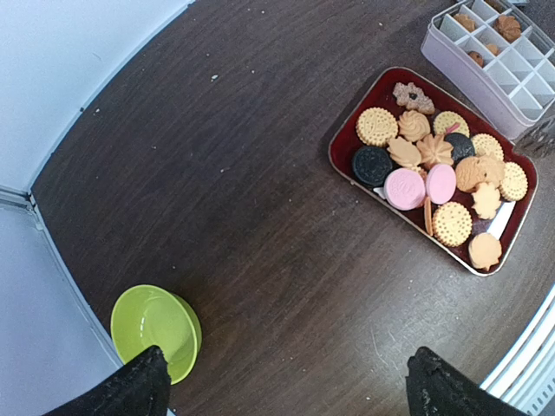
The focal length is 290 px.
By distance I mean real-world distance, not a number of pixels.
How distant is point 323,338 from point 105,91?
0.500 meters

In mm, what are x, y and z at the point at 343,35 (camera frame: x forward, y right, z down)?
(350, 82, -255)

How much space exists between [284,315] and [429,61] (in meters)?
0.376

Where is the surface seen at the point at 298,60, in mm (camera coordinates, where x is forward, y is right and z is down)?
(352, 18, -209)

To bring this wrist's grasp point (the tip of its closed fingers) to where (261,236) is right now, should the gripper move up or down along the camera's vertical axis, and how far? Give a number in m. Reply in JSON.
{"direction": "up", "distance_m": 0.032}

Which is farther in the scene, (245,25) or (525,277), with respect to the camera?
(245,25)

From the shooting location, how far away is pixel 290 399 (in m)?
0.289

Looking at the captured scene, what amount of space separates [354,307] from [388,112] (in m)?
0.229

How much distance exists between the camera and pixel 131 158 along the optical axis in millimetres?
366

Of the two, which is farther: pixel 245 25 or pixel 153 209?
pixel 245 25

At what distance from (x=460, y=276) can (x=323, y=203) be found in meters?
0.180

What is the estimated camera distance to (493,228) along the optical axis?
0.280 m

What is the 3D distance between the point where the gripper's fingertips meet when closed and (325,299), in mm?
217

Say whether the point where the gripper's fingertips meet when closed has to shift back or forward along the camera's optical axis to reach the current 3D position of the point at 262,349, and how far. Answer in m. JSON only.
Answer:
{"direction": "forward", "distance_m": 0.210}

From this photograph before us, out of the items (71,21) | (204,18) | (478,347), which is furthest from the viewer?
(204,18)

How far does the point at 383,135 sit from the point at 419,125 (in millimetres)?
47

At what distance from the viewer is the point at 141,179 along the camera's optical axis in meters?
0.357

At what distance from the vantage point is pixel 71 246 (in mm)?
362

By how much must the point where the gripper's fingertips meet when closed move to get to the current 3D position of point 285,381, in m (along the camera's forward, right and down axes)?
(0.201, -0.001, 0.133)

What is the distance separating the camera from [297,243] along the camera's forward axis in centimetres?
31.6

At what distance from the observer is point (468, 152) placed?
0.920 ft

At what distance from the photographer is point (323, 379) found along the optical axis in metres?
0.289

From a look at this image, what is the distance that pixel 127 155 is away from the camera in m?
0.368

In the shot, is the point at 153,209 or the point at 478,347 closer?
the point at 478,347

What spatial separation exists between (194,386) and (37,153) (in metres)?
0.481

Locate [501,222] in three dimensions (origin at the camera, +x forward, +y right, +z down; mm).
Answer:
(280, 255, 6)

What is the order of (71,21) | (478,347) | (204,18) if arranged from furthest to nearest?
(204,18) → (71,21) → (478,347)
